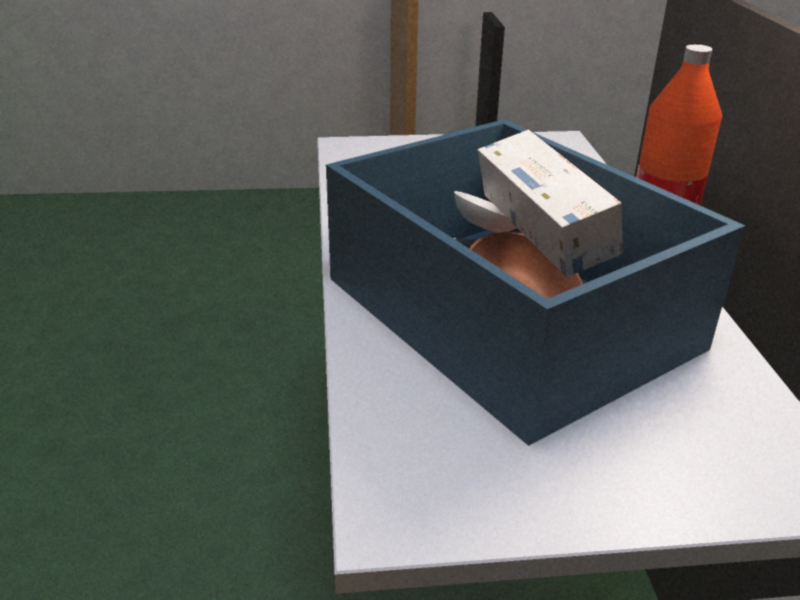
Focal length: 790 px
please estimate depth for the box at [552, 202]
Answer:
About 2.9 feet from the camera.
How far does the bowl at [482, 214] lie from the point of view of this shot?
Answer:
3.2 feet from the camera.
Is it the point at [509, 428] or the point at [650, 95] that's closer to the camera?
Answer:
The point at [509, 428] is in front.
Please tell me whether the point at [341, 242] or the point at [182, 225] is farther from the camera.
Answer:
I think the point at [182, 225].
